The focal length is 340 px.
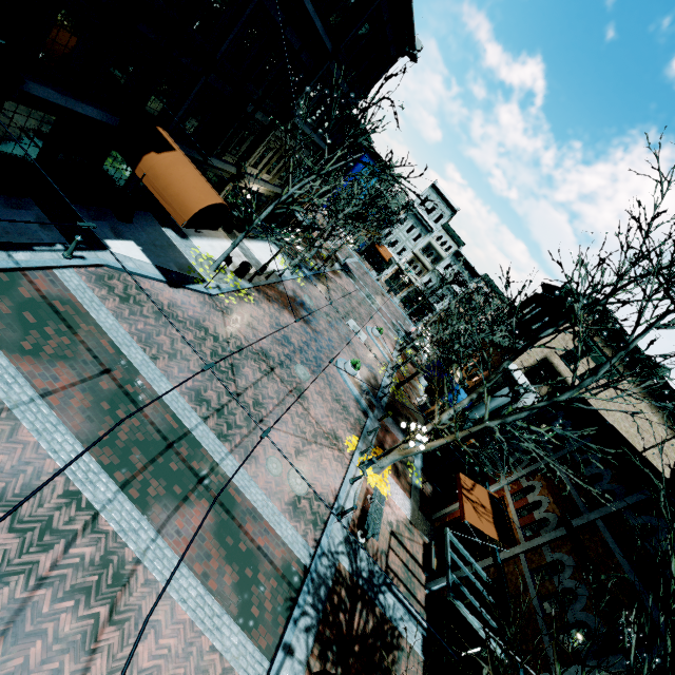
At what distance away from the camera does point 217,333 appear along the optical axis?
553 inches

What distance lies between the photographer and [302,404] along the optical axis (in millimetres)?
15430

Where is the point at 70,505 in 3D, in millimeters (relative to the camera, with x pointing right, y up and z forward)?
(-5490, -3454, 6930)

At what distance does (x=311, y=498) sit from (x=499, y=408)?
13495mm

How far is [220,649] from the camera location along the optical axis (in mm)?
7344

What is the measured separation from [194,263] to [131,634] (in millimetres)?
13265

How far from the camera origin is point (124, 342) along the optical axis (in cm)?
1038

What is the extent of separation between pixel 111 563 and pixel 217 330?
8.80m

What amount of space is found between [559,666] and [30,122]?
1618 centimetres

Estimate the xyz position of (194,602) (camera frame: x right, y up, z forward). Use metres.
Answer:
(-3.18, -5.90, 7.51)

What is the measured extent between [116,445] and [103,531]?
1952 millimetres

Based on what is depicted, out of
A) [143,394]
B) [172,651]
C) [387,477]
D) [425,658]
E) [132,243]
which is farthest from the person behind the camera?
[387,477]

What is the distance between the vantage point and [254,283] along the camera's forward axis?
19078 mm

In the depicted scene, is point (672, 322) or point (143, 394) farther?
point (672, 322)

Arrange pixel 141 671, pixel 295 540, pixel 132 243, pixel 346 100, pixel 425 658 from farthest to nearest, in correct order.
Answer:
pixel 346 100
pixel 132 243
pixel 425 658
pixel 295 540
pixel 141 671

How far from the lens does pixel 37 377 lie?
7.96 meters

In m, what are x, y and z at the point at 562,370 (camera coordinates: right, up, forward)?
(15.29, -2.26, 22.92)

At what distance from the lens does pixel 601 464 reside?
13.4m

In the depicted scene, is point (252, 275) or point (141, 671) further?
point (252, 275)

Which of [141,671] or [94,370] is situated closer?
[141,671]

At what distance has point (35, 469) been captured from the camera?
22.5 feet

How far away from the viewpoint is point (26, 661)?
533cm

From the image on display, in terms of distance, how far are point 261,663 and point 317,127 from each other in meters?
22.1
